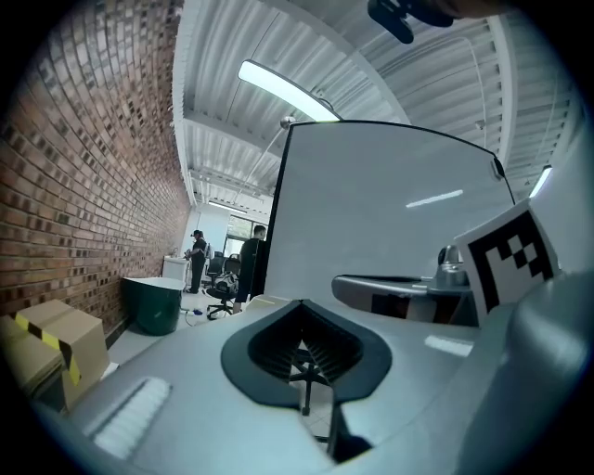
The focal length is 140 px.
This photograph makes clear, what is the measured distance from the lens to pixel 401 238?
36.5cm

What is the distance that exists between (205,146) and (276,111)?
1674mm

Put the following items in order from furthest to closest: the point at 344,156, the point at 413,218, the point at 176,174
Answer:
the point at 176,174 → the point at 344,156 → the point at 413,218

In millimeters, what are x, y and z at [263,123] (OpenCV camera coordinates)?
(-552, -1745, 1802)

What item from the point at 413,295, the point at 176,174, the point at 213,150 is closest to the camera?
the point at 413,295

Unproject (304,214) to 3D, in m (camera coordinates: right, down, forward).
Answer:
(0.020, -0.067, 0.440)

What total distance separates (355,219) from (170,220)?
3.44m

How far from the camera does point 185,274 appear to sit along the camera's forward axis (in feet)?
8.22

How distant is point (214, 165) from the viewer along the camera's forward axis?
111.98 inches

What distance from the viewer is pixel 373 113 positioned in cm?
138.7

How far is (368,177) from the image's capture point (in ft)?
1.42

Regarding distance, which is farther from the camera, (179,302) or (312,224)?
(179,302)

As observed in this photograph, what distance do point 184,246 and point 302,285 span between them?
4.59m

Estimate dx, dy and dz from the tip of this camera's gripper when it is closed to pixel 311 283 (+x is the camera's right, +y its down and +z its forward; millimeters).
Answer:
(28, 82, 274)

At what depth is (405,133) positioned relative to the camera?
0.45 m

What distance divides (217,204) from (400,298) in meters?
4.51

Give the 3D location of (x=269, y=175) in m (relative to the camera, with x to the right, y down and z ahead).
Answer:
(-0.698, -1.447, 3.177)

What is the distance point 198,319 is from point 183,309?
0.44 metres

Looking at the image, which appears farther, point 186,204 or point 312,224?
point 186,204

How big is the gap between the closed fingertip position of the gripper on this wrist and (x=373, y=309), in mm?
61

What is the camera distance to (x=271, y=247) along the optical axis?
1.418 ft

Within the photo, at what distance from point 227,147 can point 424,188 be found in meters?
3.11

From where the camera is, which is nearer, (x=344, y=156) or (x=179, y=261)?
(x=344, y=156)

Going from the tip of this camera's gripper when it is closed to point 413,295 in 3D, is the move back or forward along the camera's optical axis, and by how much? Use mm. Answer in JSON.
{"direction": "back", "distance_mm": 28}

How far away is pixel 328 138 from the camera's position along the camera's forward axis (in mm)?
509

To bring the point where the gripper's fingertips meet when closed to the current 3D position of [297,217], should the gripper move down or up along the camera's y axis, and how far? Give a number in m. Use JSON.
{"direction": "up", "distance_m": 0.112}

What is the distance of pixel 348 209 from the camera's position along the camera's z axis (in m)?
0.42
